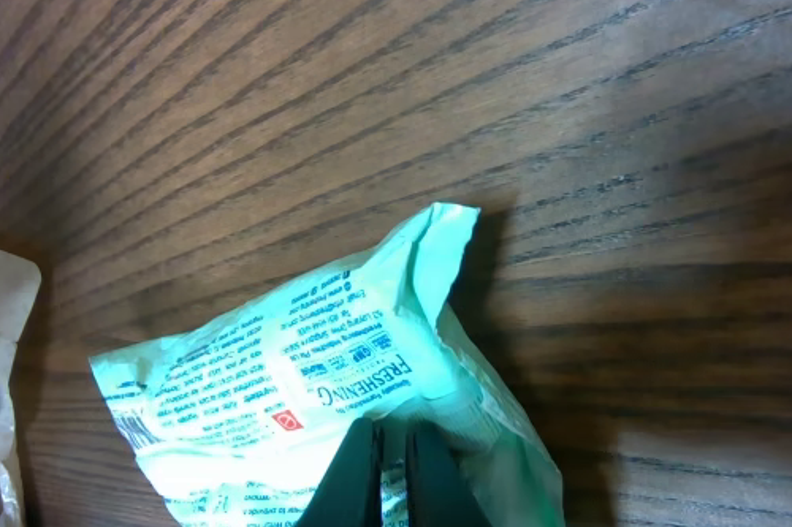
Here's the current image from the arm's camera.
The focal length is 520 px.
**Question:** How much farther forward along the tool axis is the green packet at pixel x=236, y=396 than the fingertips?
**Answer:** 0.4 inches

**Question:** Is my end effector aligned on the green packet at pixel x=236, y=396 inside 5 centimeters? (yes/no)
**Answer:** yes

